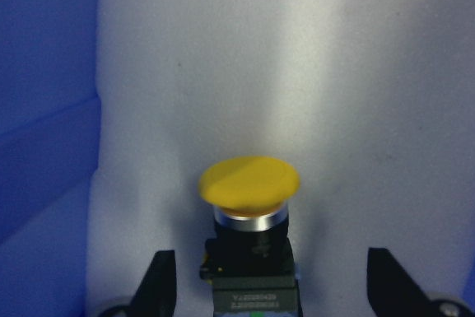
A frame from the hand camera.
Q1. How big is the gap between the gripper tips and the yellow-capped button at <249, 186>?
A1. 0.040 metres

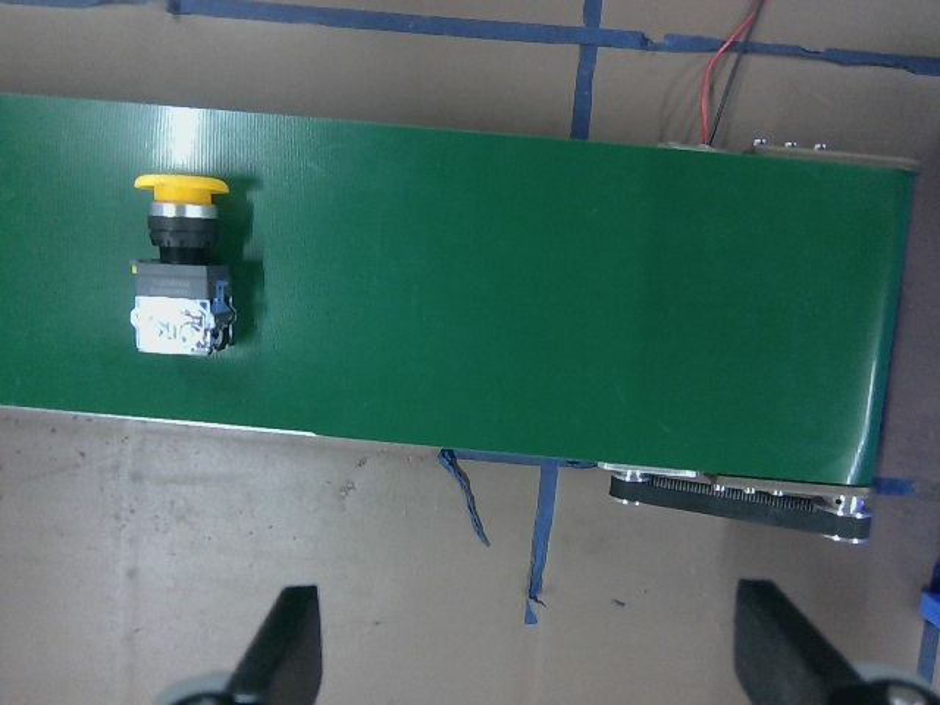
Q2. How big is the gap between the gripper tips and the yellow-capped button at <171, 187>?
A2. 0.248 metres

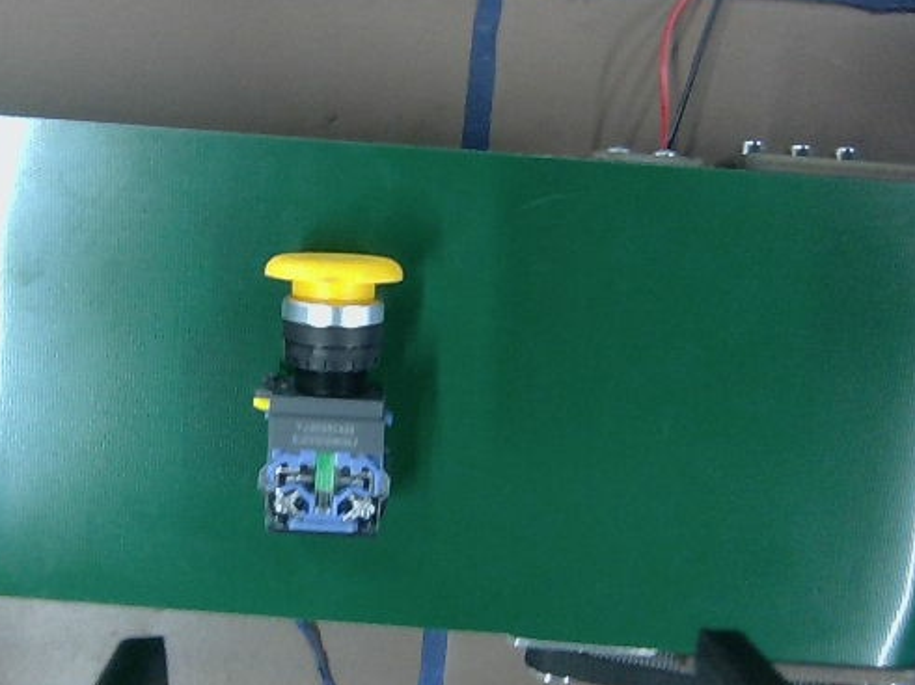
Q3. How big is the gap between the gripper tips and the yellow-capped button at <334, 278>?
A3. 0.116 metres

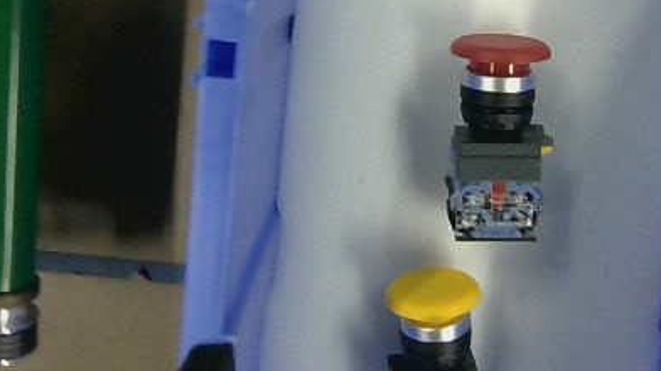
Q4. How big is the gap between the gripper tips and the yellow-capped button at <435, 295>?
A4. 0.157 metres

